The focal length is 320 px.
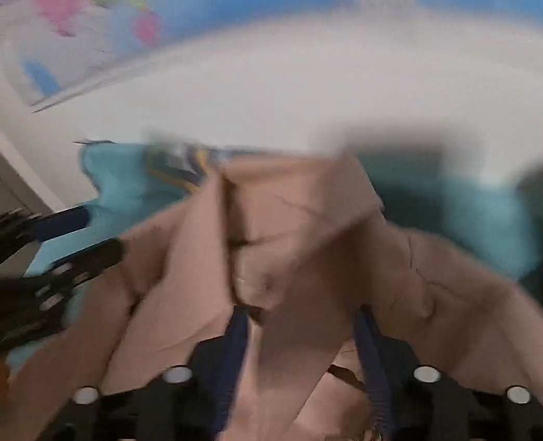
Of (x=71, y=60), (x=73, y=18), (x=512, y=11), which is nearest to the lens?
(x=512, y=11)

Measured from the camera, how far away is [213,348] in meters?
0.090

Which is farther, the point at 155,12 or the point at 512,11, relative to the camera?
the point at 155,12

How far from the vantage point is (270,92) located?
0.214 metres

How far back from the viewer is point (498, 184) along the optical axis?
0.547 ft

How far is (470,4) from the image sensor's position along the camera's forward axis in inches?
3.93

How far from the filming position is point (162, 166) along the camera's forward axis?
0.365 meters

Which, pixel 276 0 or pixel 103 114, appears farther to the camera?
pixel 103 114

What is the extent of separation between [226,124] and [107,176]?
30.3 cm

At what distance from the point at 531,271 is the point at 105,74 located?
0.432m

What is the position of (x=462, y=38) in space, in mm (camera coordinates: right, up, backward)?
(90, 90, -116)

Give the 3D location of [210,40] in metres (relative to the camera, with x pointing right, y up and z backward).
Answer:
(-0.045, 0.127, -0.199)

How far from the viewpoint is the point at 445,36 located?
0.120m

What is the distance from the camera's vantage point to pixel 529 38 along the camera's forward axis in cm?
9.3

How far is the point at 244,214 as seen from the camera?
0.241 metres

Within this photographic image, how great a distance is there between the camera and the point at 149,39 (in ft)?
0.728

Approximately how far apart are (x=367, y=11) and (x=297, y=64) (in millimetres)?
60

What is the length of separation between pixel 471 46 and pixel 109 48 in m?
0.301

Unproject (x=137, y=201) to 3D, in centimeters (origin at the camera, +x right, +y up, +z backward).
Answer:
(-19.1, 2.8, -42.8)

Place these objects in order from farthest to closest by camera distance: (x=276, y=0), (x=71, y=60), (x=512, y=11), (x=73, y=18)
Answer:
(x=71, y=60) > (x=73, y=18) > (x=276, y=0) > (x=512, y=11)

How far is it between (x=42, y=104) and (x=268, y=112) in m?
0.512

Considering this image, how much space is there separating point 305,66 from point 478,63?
0.103m

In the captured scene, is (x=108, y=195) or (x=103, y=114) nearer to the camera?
(x=103, y=114)
